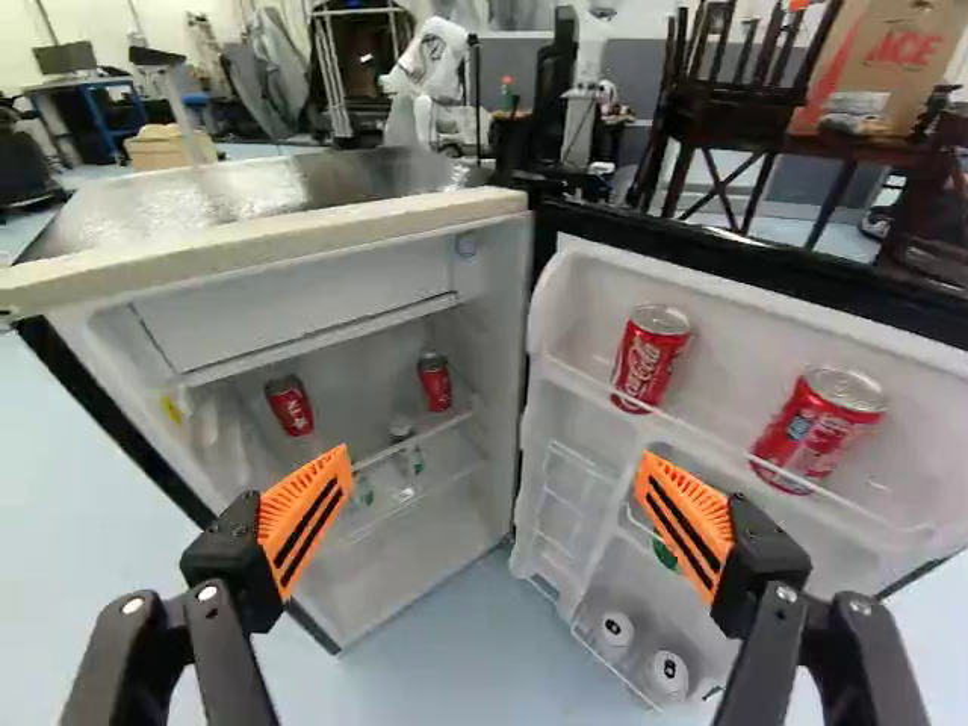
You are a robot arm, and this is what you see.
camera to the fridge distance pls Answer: 27 cm
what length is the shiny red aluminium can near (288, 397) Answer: 11 cm
